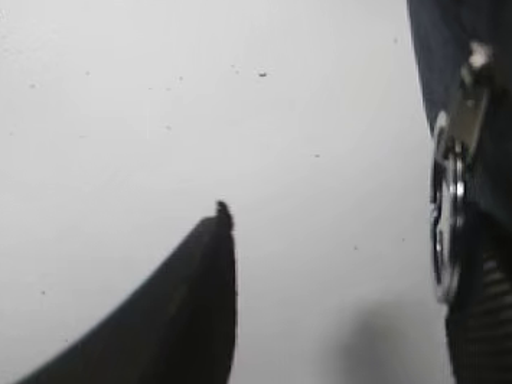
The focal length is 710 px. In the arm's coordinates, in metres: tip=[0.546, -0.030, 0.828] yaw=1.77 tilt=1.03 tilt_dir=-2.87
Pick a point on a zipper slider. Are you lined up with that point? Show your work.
Zipper slider: pixel (449, 207)
Spot straight below the gripper: (364, 348)
Error right in the image ≈ 0.018 m
Error up in the image ≈ 0.002 m
Image right, in the arm's axes = (cos(yaw), sin(yaw)) = (cos(1.77), sin(1.77)) = (-0.198, 0.980)
Image up, in the arm's axes = (-sin(yaw), cos(yaw)) = (-0.980, -0.198)
Move = error right · image right + error up · image up = 0.018 · (-0.198, 0.980) + 0.002 · (-0.980, -0.198) = (-0.006, 0.017) m
Target = tip + move = (0.546, -0.030) + (-0.006, 0.017) = (0.540, -0.013) m
Distance to move = √((-0.006)² + 0.017²) = 0.018 m
Lined up (within 0.02 m)? 0.018 < 0.02, so yes
